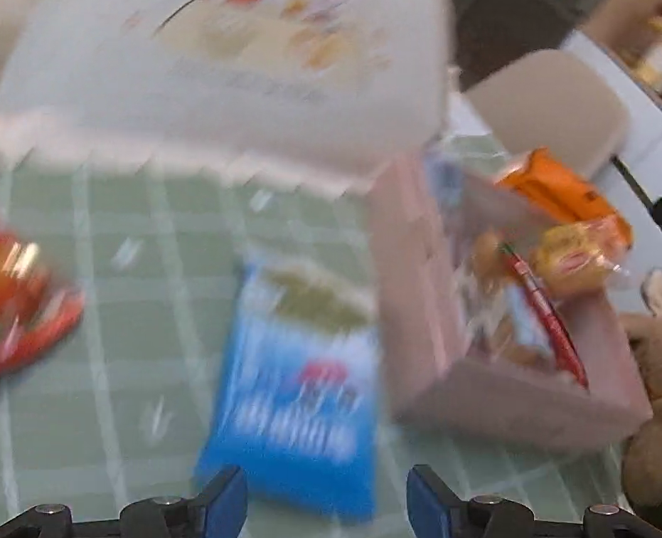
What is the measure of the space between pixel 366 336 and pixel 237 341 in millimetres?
80

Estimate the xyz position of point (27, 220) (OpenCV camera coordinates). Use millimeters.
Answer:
(-167, -32, 261)

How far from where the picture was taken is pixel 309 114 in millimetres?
393

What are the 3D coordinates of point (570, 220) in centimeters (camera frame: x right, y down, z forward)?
(23.5, -5.4, 48.8)

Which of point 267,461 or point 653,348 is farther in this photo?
point 653,348

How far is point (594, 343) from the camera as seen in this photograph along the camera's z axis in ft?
1.324

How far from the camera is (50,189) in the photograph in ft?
0.926

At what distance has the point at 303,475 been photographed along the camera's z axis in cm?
22.8

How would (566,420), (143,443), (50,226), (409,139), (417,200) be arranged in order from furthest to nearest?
(409,139) > (417,200) > (566,420) > (50,226) > (143,443)

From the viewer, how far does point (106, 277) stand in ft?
0.862

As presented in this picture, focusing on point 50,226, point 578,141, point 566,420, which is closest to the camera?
point 50,226

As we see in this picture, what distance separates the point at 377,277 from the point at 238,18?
20.9 cm

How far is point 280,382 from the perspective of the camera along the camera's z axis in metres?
0.252

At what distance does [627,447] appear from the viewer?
0.398 m

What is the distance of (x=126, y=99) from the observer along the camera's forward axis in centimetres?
32.7

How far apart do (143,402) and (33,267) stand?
0.091 m

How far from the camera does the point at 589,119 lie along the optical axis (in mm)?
1213

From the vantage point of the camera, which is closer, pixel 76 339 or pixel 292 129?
pixel 76 339

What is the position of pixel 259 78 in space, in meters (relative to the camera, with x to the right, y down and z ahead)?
(-0.050, -0.138, 0.366)

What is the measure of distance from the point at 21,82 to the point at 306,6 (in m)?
0.207

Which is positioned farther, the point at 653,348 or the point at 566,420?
the point at 653,348

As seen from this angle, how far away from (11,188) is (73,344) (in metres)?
0.114

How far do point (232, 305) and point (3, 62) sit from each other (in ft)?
0.861
